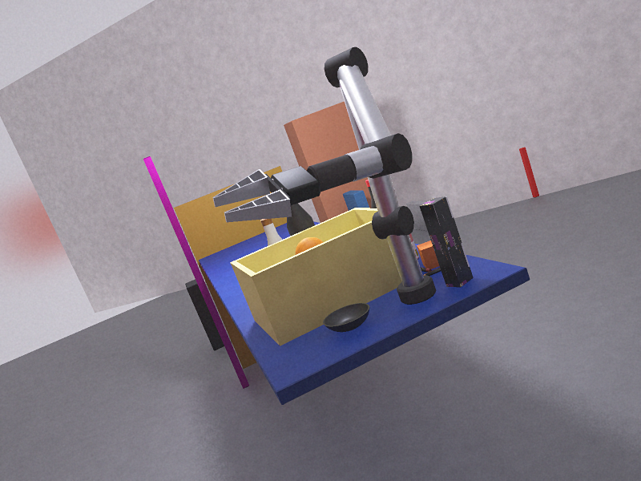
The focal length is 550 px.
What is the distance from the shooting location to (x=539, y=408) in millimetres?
1702

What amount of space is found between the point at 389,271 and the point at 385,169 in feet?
1.419

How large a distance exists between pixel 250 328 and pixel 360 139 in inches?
22.96

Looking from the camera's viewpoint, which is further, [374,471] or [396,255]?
[374,471]

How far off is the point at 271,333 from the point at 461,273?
0.444 meters

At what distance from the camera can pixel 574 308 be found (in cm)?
222.8

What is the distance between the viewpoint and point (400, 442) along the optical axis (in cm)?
179.7

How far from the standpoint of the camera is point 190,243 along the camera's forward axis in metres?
2.765

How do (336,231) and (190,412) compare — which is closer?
(336,231)

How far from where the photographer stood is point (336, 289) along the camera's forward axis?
1.238 m

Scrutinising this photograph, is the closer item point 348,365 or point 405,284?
point 348,365

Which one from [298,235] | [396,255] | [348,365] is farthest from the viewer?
[298,235]

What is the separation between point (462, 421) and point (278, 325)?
90.1 cm

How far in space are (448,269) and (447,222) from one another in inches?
4.00

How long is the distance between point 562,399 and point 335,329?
97.7 cm

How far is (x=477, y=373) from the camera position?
2.026 m

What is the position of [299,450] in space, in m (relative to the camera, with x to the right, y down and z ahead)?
(-0.077, 0.756, 1.969)

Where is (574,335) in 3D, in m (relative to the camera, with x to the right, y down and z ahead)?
(0.945, 0.354, 2.033)

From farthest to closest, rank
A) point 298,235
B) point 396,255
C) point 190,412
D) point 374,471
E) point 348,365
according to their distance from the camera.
point 190,412 → point 374,471 → point 298,235 → point 396,255 → point 348,365

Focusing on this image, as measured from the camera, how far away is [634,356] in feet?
5.841

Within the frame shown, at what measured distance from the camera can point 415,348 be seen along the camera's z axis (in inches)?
94.67

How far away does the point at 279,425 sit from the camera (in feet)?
7.195

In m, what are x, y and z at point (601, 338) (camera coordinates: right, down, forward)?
(1.002, 0.350, 1.947)
